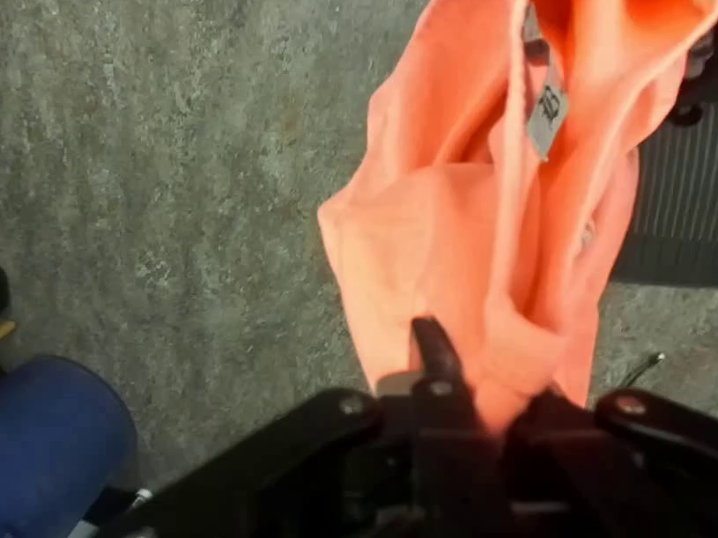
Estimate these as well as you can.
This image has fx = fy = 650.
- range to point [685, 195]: 3 ft
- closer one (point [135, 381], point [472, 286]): Point [472, 286]
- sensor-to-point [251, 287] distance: 6 ft
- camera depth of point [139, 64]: 5 ft
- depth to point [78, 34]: 5 ft
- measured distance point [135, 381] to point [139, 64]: 3 ft
